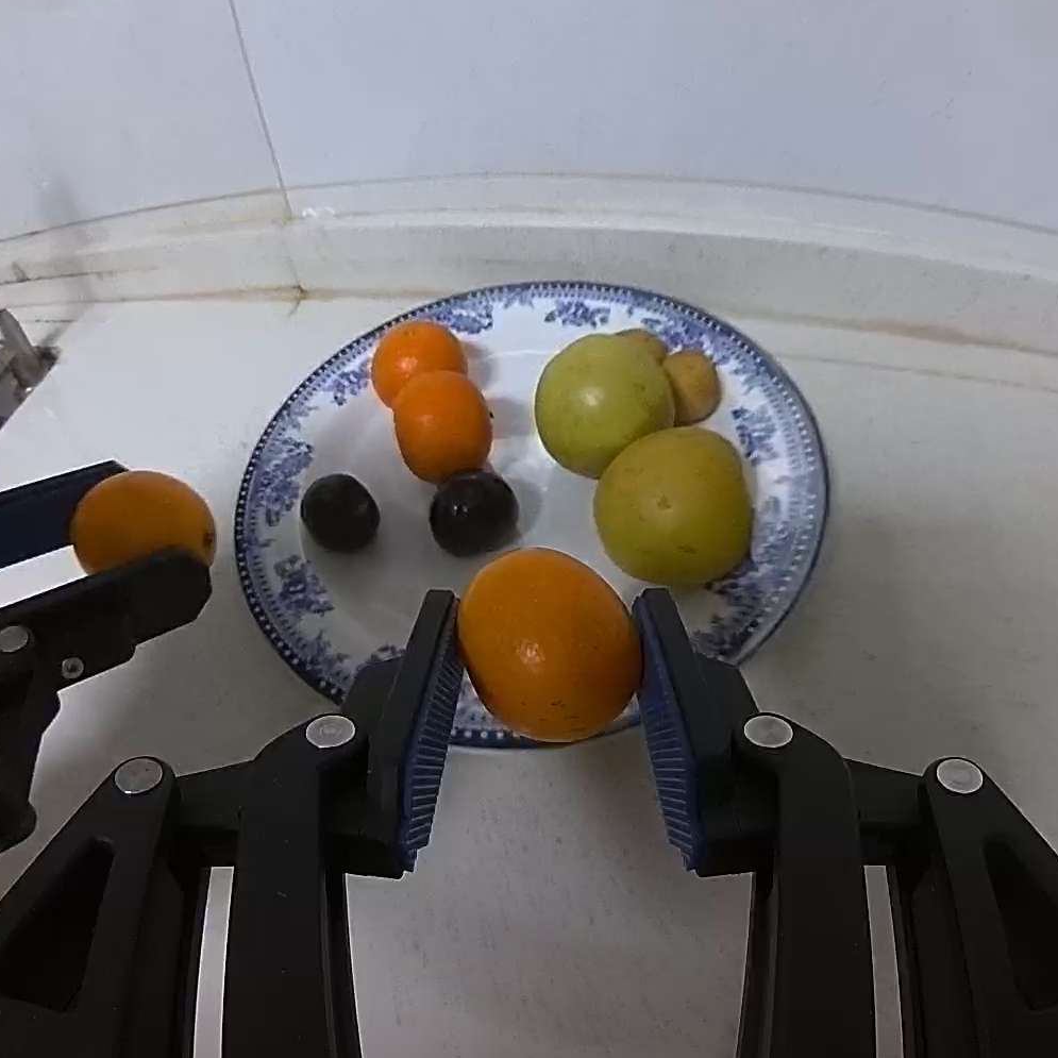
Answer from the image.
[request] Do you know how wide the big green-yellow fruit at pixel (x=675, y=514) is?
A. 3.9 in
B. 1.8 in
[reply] B. 1.8 in
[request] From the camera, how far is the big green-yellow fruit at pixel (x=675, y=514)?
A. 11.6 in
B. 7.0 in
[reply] B. 7.0 in
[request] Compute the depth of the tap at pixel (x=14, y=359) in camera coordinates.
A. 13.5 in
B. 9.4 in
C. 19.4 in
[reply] A. 13.5 in
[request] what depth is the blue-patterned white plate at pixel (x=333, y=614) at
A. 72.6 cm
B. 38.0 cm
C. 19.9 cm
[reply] C. 19.9 cm
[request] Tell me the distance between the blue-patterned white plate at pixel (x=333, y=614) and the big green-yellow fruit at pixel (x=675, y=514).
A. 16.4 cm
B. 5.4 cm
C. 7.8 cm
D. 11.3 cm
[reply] D. 11.3 cm
